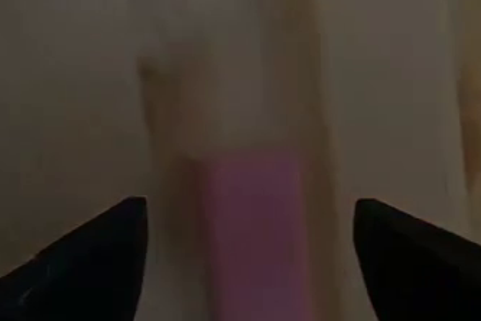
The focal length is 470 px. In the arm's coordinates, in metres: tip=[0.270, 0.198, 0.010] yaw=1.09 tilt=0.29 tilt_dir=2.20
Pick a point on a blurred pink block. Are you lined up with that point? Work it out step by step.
Blurred pink block: pixel (256, 242)
Going straight down, the gripper lands at: (239, 196)
Error right in the image: about 0.004 m
Error up in the image: about -0.012 m
Image right, in the arm's axes = (cos(yaw), sin(yaw)) = (cos(1.09), sin(1.09)) = (0.462, 0.887)
Image up, in the arm's axes = (-sin(yaw), cos(yaw)) = (-0.887, 0.462)
Move = error right * image right + error up * image up = 0.004 * (0.462, 0.887) + (-0.012) * (-0.887, 0.462) = (0.012, -0.002) m
Target = tip + move = (0.270, 0.198) + (0.012, -0.002) = (0.282, 0.196) m
Length of the move = sqrt(0.012^2 + (-0.002)^2) = 0.012 m
Lined up (within 0.02 m)? 0.012 < 0.02, so yes
